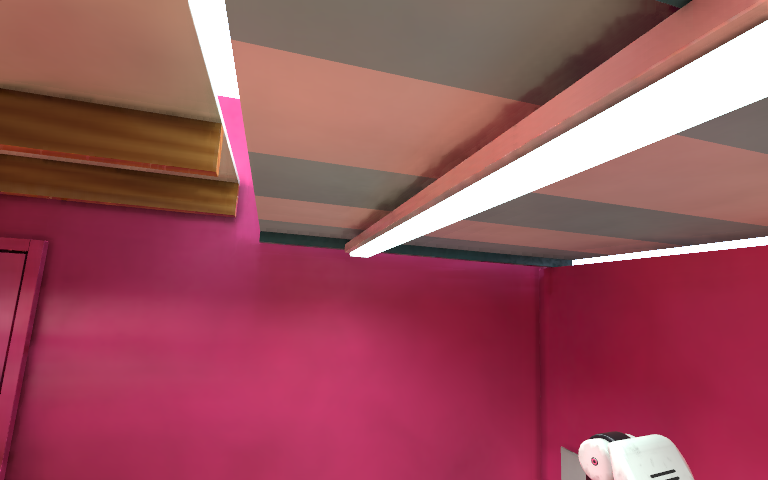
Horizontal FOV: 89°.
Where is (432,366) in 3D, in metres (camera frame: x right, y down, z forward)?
(0.209, 0.545, 1.690)

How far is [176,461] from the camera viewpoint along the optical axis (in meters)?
1.383

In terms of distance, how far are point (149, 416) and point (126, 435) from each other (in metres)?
0.087

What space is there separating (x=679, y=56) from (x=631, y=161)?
412mm

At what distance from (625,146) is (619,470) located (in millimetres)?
385

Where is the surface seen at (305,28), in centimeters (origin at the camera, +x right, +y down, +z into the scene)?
(-7.1, -19.1, 35.5)

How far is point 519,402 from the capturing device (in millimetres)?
1780

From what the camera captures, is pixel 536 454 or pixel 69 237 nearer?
pixel 69 237

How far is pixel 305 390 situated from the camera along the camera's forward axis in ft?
5.032

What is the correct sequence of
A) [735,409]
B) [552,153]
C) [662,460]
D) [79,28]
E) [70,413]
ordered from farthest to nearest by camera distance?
1. [70,413]
2. [735,409]
3. [79,28]
4. [662,460]
5. [552,153]

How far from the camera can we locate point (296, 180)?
0.814m

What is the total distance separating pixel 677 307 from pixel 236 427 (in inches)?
61.62

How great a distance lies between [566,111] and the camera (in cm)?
35.3

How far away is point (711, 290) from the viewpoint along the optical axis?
1.150 metres

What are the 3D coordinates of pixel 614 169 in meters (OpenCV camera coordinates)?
(0.388, -0.119, 0.660)

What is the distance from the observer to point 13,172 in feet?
4.349

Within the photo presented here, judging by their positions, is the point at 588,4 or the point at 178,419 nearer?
the point at 588,4

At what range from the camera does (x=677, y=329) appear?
1235 mm

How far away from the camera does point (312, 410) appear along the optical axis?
1531 mm

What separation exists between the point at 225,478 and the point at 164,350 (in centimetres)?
51.3

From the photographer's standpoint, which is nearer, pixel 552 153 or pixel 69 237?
pixel 552 153

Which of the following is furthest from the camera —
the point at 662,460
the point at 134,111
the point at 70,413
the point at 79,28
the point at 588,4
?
the point at 70,413

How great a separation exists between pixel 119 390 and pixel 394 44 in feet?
5.040
